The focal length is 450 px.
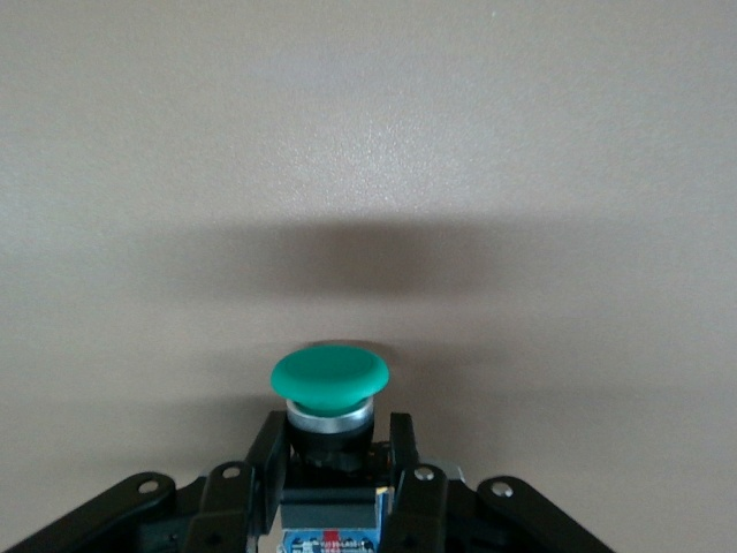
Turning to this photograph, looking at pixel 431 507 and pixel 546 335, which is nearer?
pixel 431 507

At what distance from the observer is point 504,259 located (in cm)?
16.8

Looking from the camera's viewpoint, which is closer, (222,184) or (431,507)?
(431,507)

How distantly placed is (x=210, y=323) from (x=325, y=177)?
74 mm

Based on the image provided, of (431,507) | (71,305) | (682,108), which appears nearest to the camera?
(431,507)

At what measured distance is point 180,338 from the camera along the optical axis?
7.08 inches

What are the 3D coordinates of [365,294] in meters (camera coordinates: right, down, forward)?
(-0.002, 0.006, 0.173)

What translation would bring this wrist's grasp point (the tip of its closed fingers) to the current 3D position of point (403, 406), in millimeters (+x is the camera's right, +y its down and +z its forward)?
(24, -8, 15)

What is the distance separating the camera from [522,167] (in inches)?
6.41

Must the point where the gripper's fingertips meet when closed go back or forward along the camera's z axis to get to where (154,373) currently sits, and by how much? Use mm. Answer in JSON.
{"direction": "forward", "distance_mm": 19}

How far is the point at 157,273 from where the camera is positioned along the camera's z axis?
0.176m

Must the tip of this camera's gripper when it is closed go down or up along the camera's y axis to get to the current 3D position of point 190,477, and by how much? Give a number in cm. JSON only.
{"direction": "down", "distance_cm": 2.6}

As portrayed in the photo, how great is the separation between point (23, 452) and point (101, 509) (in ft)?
0.420

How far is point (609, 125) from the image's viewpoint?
15.9 centimetres

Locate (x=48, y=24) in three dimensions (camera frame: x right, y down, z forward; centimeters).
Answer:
(-12.0, -9.4, 16.4)

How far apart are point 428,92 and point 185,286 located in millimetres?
119

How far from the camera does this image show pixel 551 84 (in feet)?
0.518

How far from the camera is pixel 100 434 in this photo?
188 mm

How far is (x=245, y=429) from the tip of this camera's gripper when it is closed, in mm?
46

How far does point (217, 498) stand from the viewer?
107 mm

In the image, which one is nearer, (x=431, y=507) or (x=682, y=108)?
(x=431, y=507)

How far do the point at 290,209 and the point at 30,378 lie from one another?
0.133 meters

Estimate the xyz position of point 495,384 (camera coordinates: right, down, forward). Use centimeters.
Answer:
(4.9, 4.2, 17.6)

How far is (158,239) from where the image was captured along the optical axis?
17.4 cm

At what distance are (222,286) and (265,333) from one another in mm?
25

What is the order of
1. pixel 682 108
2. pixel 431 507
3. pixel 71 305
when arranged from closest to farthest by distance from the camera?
pixel 431 507 → pixel 682 108 → pixel 71 305
